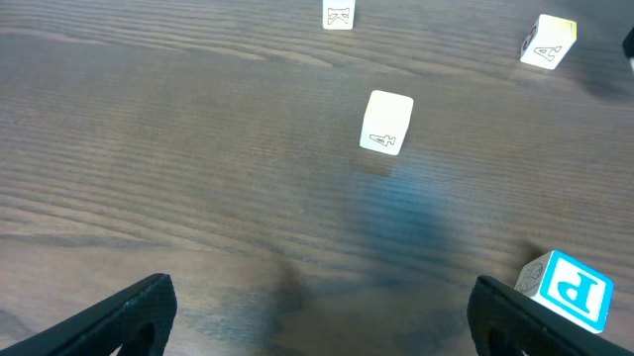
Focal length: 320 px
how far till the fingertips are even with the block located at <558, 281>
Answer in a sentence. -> The forward distance from the fingertips along the approach axis to the block located at <558, 281> is 4.9 cm.
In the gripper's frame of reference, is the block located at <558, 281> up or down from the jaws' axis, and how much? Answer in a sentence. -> In the end effector's frame, the vertical correction needed to align with the block located at <558, 281> is 4.3 cm down.
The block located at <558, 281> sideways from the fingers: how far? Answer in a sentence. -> The left/right displacement of the block located at <558, 281> relative to the tool tip is 11.9 cm right.
